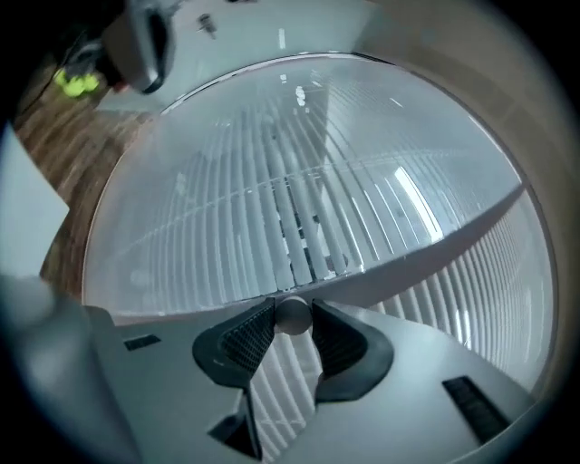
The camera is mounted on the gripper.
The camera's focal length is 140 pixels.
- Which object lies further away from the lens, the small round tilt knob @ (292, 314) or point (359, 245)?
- Measured from the camera, the farther of the small round tilt knob @ (292, 314) and point (359, 245) is point (359, 245).
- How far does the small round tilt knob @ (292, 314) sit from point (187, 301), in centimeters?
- The straight-line distance between point (187, 301) and the small round tilt knob @ (292, 314) is 14.8 cm.
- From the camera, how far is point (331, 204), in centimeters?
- From the lens, point (331, 204) is about 16.9 cm away.
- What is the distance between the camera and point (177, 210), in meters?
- The depth of point (177, 210) is 0.209 m.
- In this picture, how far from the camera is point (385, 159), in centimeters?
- Seen from the camera, point (385, 159) lies at a depth of 18.5 cm.
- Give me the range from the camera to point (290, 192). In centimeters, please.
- The camera sees point (290, 192) at a depth of 18.5 cm.
